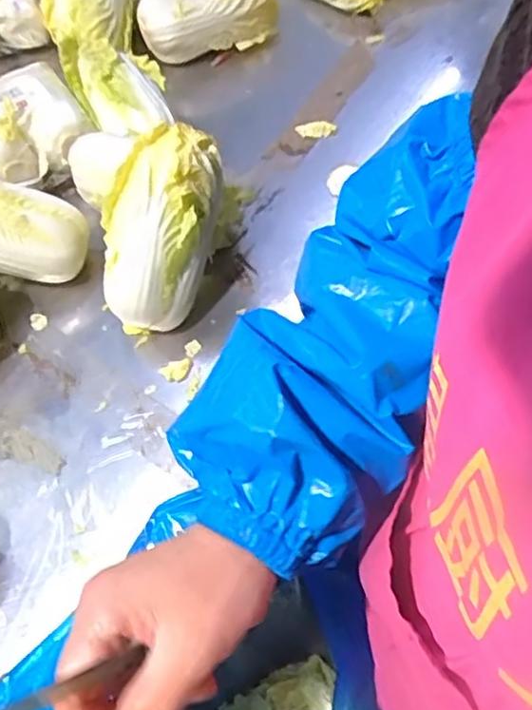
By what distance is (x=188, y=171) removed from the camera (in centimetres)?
53.8

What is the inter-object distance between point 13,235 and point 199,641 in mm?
437

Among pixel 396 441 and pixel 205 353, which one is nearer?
pixel 396 441

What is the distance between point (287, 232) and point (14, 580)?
0.387 m

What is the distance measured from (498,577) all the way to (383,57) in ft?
2.416

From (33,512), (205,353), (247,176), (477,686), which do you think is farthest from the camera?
(247,176)

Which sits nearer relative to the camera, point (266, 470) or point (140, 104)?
point (266, 470)

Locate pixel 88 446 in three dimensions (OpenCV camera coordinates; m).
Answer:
(-0.140, 0.076, 0.543)

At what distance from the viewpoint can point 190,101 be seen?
82.9 cm

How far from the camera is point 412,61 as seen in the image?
0.778 meters

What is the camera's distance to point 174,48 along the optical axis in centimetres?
78.9

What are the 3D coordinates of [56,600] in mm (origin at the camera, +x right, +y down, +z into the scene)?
(-148, 178, 476)

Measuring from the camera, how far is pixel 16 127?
2.227 feet

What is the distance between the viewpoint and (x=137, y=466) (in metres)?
0.526

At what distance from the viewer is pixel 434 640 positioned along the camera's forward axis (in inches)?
11.37

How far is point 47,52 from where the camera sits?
0.869 metres

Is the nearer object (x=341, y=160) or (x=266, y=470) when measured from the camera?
(x=266, y=470)

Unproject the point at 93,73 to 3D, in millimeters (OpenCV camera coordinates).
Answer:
(-167, -276, 701)

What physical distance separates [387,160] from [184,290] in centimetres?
28.1

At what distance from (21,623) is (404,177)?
0.395m

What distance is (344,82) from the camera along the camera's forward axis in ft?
2.501

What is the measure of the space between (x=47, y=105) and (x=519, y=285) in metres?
0.631

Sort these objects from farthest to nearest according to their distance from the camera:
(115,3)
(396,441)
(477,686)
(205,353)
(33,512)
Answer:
(115,3)
(205,353)
(33,512)
(396,441)
(477,686)
